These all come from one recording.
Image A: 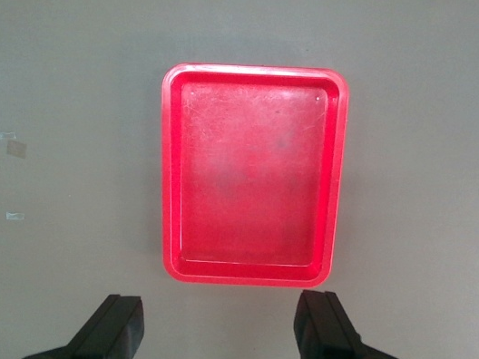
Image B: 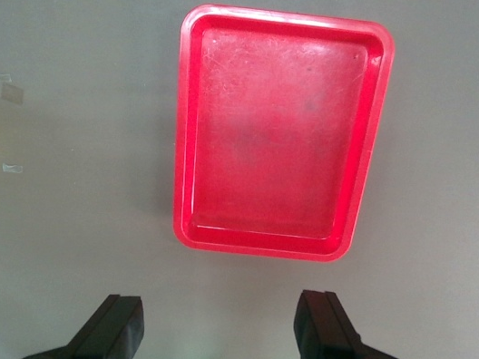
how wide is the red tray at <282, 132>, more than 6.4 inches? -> yep
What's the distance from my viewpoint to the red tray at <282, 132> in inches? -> 19.5 inches
